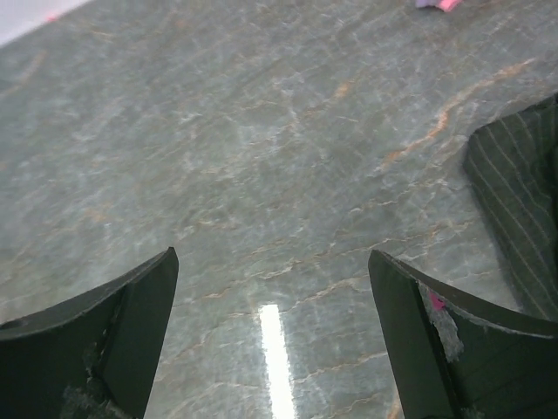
Operator: Please compare the point at (492, 298) and the point at (352, 32) and say which is nearer to the camera.
Robot: The point at (492, 298)
Operator: In this picture, how far from the camera is the point at (126, 265)?
Robot: 43.5 cm
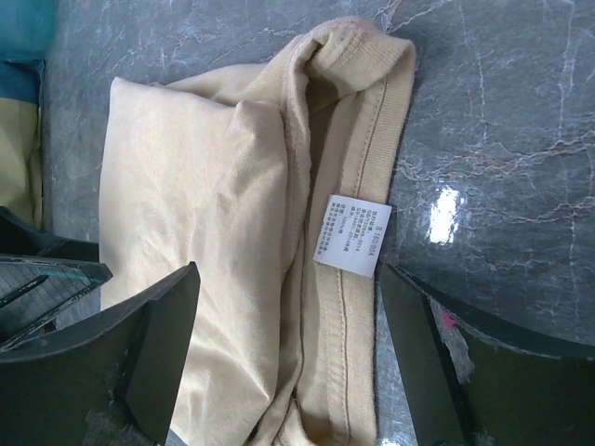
Operator: Please compare the point at (101, 339) and the point at (278, 191) and say which is nearer to the camera.
Robot: The point at (101, 339)
Operator: In this picture, how far from the camera is the point at (211, 306)?
Robot: 18.7 cm
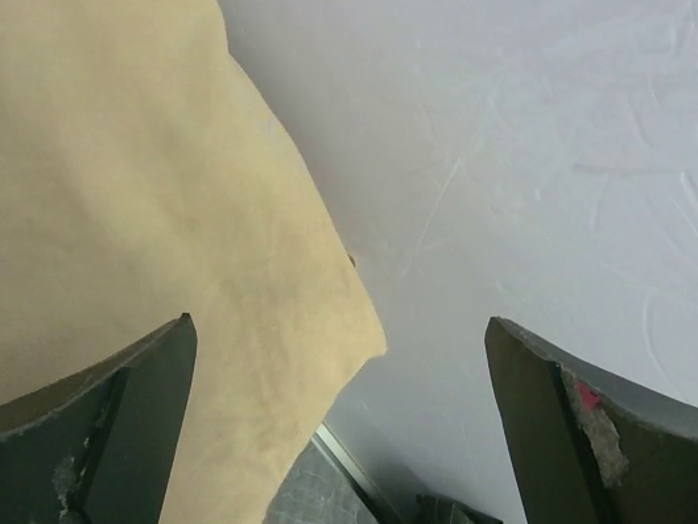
Operator: Please compare the point at (635, 415) and the point at (484, 321) and say which is nearer to the camera.
Robot: The point at (635, 415)
Operator: In this picture, how far from the camera is the point at (463, 395)?
Robot: 32.0 cm
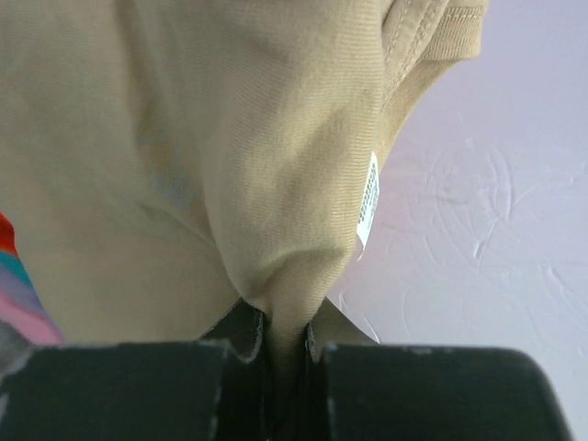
Operator: Please compare the point at (411, 302) and the point at (170, 336) and say which is nearer to the camera.
Robot: The point at (170, 336)
Operator: In this picture, how far from the camera is the point at (23, 316)?
Robot: 24.2 cm
